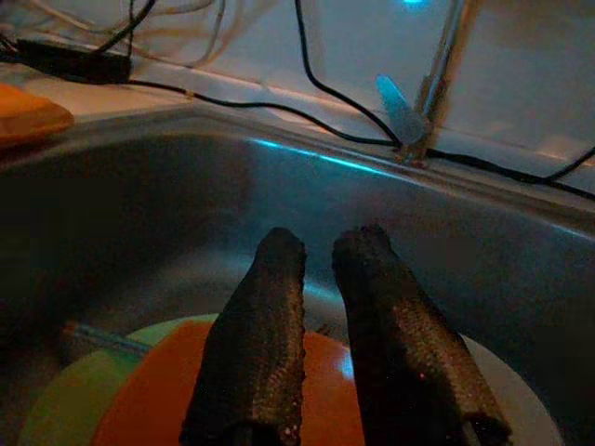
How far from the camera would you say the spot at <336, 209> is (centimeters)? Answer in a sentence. From the lens, the spot at <336, 209> is about 39.6 centimeters away.
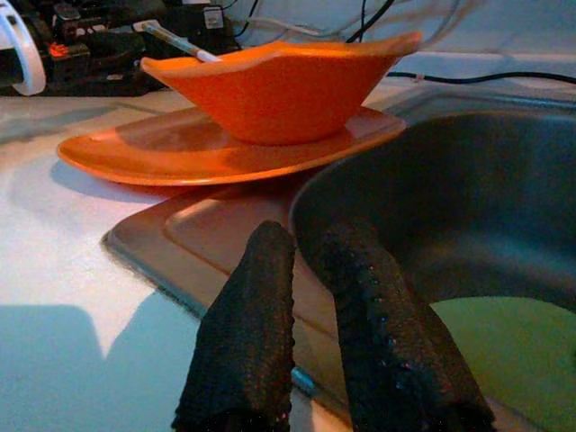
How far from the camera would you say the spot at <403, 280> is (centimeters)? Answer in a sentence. From the lens, the spot at <403, 280> is about 7.3 centimeters away.
